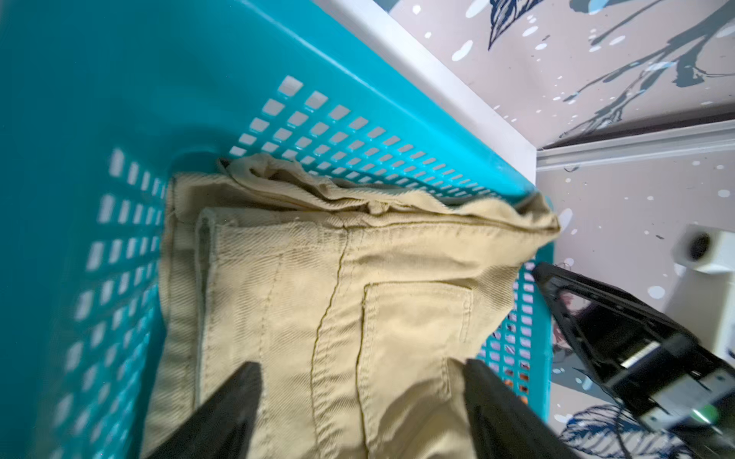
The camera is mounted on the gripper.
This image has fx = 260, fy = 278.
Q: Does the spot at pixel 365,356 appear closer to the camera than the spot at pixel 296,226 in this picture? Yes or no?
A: No
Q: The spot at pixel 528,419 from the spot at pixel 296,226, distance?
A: The real-world distance between the spot at pixel 528,419 and the spot at pixel 296,226 is approximately 13.3cm.
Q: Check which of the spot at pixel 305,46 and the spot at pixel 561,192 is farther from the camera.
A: Looking at the spot at pixel 305,46 and the spot at pixel 561,192, the one further back is the spot at pixel 561,192.
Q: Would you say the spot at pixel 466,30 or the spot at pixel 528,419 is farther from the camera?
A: Of the spot at pixel 466,30 and the spot at pixel 528,419, the one farther from the camera is the spot at pixel 466,30.
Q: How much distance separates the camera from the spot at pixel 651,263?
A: The z-distance from the camera to the spot at pixel 651,263 is 52.0cm.
